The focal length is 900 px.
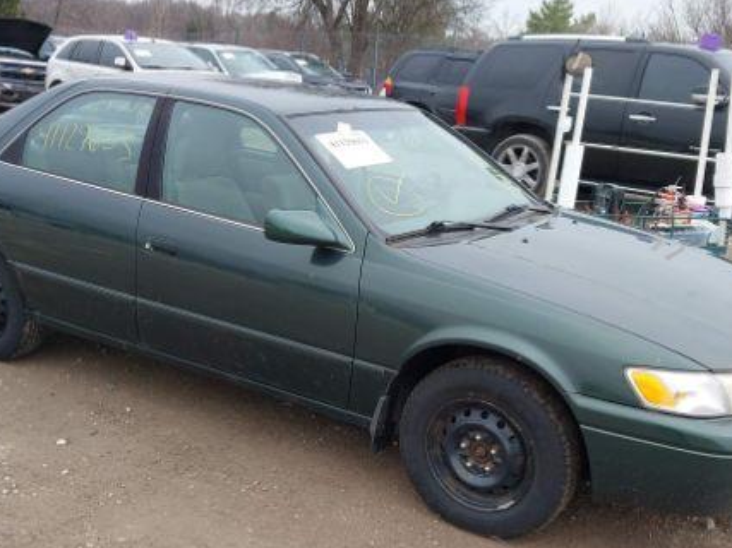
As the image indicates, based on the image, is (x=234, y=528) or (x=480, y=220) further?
(x=480, y=220)

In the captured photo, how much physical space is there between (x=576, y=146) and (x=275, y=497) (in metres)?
4.59

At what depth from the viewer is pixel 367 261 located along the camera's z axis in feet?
11.1

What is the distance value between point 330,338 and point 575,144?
4.33m

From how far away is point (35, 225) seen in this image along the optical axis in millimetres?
4307

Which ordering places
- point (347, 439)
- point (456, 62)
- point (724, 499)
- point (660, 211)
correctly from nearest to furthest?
point (724, 499) → point (347, 439) → point (660, 211) → point (456, 62)

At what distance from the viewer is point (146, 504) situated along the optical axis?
3418mm

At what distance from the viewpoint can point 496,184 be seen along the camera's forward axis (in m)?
4.38

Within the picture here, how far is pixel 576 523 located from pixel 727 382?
886 millimetres

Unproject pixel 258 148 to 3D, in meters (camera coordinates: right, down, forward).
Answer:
(-0.45, -0.53, 3.78)

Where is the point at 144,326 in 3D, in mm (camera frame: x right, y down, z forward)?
(-991, 235, 4024)

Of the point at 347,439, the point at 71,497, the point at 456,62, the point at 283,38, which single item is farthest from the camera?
the point at 283,38

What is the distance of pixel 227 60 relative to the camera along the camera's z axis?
663 inches

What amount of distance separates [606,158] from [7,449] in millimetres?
7133

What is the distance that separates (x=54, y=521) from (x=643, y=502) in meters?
2.10

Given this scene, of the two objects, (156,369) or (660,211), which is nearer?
(156,369)

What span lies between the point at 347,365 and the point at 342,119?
118cm

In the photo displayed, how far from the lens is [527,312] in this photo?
3.09 metres

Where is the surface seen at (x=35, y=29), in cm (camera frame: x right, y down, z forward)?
(-673, -496, 1854)

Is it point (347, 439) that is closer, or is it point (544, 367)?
point (544, 367)

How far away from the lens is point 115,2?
5768 cm

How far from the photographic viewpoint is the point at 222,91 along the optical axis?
4074 millimetres

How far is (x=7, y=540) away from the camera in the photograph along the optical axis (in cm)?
313
